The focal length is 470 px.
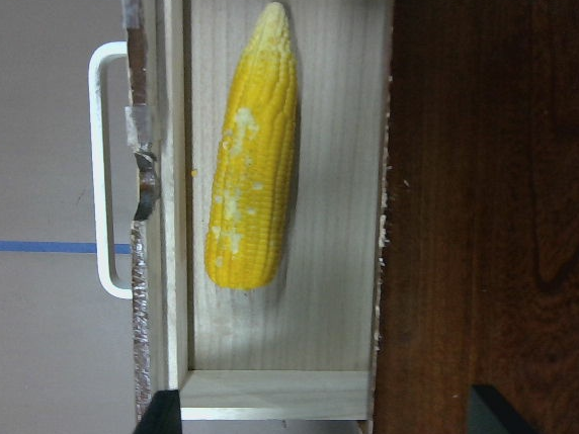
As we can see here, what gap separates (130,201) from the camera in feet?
1.488

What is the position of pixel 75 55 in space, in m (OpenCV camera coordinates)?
(-0.195, -0.147, 0.428)

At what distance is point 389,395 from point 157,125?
0.211m

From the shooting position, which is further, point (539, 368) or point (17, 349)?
point (17, 349)

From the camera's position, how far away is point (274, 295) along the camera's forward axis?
0.354 meters

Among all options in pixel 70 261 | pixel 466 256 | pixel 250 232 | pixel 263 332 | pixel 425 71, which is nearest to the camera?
pixel 425 71

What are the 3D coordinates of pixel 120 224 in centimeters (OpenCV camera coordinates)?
(-16.4, 0.7, 45.6)

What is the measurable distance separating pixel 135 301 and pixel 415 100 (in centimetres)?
19.7

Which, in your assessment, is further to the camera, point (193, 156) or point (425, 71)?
point (193, 156)

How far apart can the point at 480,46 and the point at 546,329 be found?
168 mm

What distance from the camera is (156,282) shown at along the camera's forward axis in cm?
29.3

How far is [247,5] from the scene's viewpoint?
318mm

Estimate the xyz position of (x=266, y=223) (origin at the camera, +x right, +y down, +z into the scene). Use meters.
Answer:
(-0.014, 0.004, 0.297)

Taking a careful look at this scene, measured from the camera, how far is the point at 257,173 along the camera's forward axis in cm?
29.0

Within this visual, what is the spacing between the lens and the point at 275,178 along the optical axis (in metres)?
0.295

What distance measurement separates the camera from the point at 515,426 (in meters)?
0.118

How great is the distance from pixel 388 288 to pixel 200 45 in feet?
0.665

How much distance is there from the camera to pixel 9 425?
480 mm

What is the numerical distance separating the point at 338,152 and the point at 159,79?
0.428 ft

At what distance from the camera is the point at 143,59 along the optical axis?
257 millimetres

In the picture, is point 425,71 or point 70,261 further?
point 70,261

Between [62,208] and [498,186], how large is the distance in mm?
383

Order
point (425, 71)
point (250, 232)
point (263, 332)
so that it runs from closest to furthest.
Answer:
1. point (425, 71)
2. point (250, 232)
3. point (263, 332)
